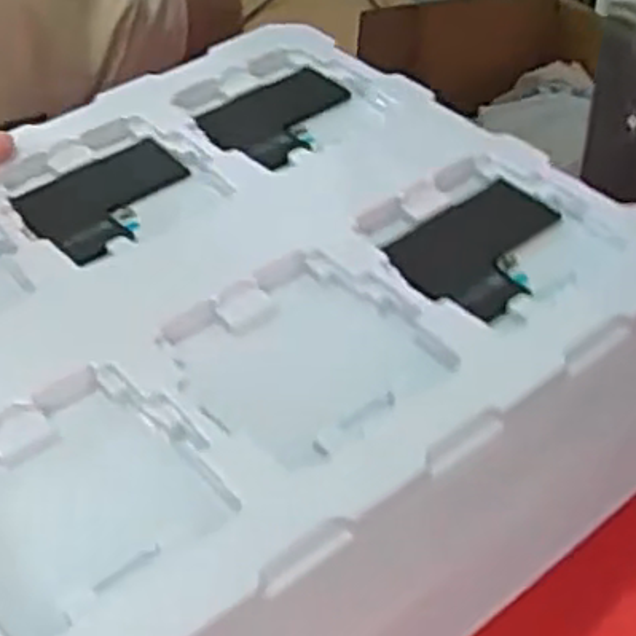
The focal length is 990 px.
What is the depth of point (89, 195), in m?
0.443
